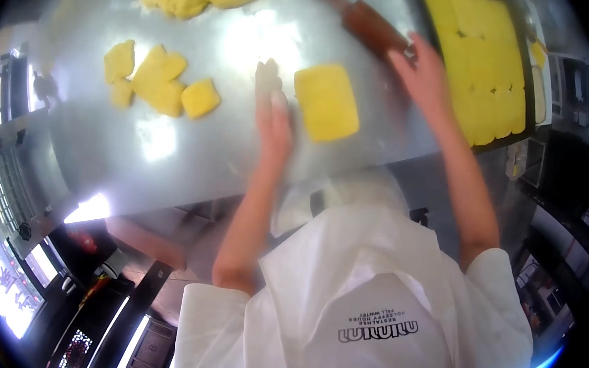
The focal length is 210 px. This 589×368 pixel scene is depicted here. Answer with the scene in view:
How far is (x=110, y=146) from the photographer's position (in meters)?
0.423

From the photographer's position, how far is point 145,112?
37.5 centimetres

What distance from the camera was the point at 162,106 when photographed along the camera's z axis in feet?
1.220

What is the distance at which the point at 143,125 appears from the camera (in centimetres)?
39.0

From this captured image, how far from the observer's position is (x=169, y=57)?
0.331m

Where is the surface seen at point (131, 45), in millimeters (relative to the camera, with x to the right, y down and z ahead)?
(-386, -320, 306)

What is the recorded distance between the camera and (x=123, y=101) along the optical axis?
35.6cm

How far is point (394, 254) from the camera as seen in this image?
0.220m

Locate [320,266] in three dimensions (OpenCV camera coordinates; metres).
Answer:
(0.029, 0.091, 0.222)

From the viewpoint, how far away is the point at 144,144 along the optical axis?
420mm

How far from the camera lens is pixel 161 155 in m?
0.441
